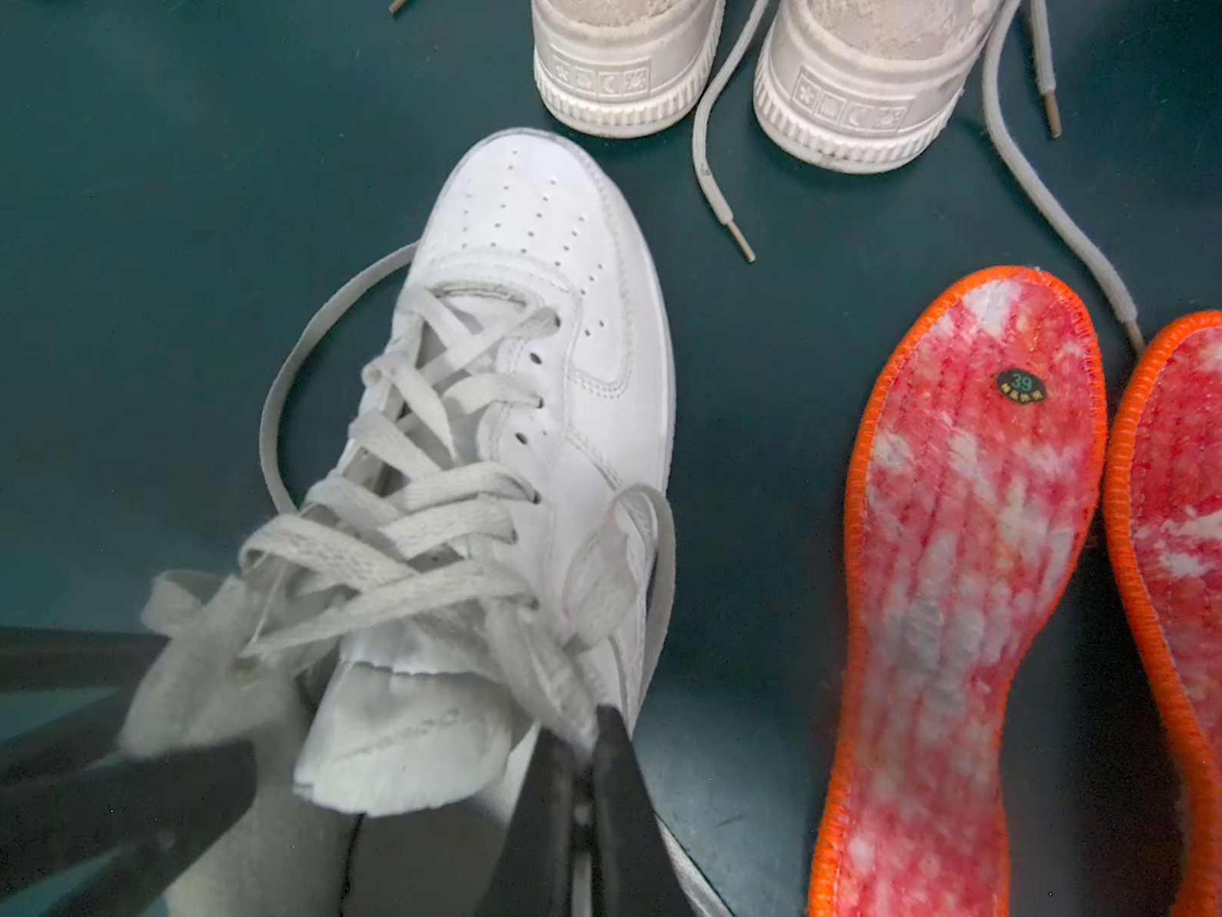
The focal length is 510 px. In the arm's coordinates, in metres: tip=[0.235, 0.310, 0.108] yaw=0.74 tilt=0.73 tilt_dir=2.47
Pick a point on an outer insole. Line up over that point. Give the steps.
Outer insole: pixel (978, 453)
Where the gripper would land: (618, 673)
Error right in the picture ≈ 0.127 m
Error up in the picture ≈ 0.072 m
Picture right, in the arm's axes = (cos(yaw), sin(yaw)) = (cos(0.74), sin(0.74)) = (0.738, 0.674)
Picture up, in the arm's axes = (-sin(yaw), cos(yaw)) = (-0.674, 0.738)
Move = error right × picture right + error up × picture up = 0.127 × (0.738, 0.674) + 0.072 × (-0.674, 0.738) = (0.045, 0.139) m
Goal = tip + move = (0.235, 0.310) + (0.045, 0.139) = (0.280, 0.449) m
Length of the move = √(0.045² + 0.139²) = 0.146 m
Lined up already (within 0.02 m)? 0.146 ≥ 0.02, so no
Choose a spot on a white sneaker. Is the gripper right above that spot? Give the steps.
White sneaker: pixel (622, 55)
Where the gripper would land: (618, 673)
Error right in the picture ≈ 0.006 m
Error up in the picture ≈ 0.218 m
Picture right, in the arm's axes = (cos(yaw), sin(yaw)) = (cos(0.74), sin(0.74)) = (0.738, 0.674)
Picture up, in the arm's axes = (-sin(yaw), cos(yaw)) = (-0.674, 0.738)
Move = error right × picture right + error up × picture up = 0.006 × (0.738, 0.674) + 0.218 × (-0.674, 0.738) = (-0.143, 0.165) m
Goal = tip + move = (0.235, 0.310) + (-0.143, 0.165) = (0.092, 0.475) m
Length of the move = √((-0.143)² + 0.165²) = 0.218 m
Lined up (within 0.02 m)? 0.218 ≥ 0.02, so no
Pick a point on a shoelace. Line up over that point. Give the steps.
Shoelace: pixel (1024, 173)
Where the gripper would land: (618, 673)
Error right in the picture ≈ 0.166 m
Error up in the picture ≈ 0.182 m
Picture right, in the arm's axes = (cos(yaw), sin(yaw)) = (cos(0.74), sin(0.74)) = (0.738, 0.674)
Picture up, in the arm's axes = (-sin(yaw), cos(yaw)) = (-0.674, 0.738)
Move = error right × picture right + error up × picture up = 0.166 × (0.738, 0.674) + 0.182 × (-0.674, 0.738) = (0.000, 0.246) m
Goal = tip + move = (0.235, 0.310) + (0.000, 0.246) = (0.235, 0.556) m
Length of the move = √(0.000² + 0.246²) = 0.246 m
Lined up already (within 0.02 m)? 0.246 ≥ 0.02, so no
